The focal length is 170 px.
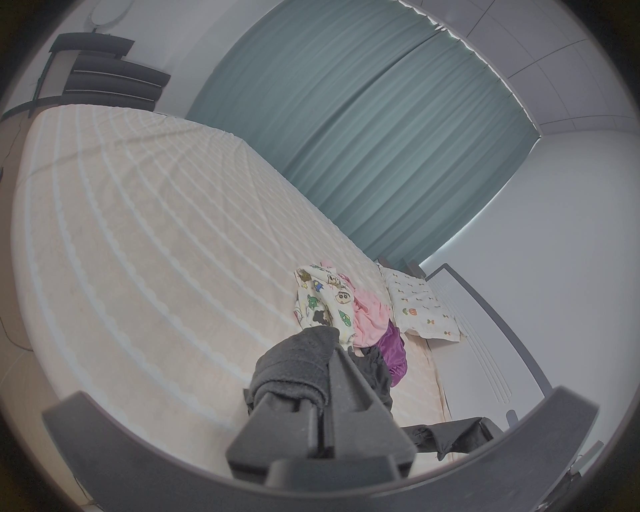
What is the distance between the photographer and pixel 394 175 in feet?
4.653

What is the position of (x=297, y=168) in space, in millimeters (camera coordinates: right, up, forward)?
(-206, 845, 1570)

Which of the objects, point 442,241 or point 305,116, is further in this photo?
point 442,241

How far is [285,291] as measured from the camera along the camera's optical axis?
434 millimetres

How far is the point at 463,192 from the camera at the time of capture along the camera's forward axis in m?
1.311

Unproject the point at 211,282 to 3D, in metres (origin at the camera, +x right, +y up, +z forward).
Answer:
(-0.206, -0.052, 0.298)

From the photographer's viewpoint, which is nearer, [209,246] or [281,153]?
[209,246]

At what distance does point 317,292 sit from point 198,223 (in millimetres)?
351

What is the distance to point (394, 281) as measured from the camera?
3.681 feet

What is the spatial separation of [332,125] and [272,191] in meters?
1.053

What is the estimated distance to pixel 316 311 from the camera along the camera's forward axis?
1.368 feet

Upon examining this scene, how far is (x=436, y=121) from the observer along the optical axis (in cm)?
113.8

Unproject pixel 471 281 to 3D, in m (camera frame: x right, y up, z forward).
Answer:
(1.037, -0.177, 0.934)

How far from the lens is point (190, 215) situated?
0.357 m

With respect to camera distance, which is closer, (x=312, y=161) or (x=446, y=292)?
(x=446, y=292)

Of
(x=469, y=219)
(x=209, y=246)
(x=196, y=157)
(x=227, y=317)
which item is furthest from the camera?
(x=469, y=219)

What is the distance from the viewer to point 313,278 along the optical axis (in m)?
0.487

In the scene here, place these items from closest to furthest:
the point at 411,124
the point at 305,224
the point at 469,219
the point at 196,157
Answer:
the point at 196,157
the point at 305,224
the point at 411,124
the point at 469,219

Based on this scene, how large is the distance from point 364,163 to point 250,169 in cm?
104.1

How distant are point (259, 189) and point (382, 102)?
1.432 metres

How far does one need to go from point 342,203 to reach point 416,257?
93.7cm

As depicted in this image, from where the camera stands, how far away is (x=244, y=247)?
43.4 cm

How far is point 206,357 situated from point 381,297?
2.777 feet
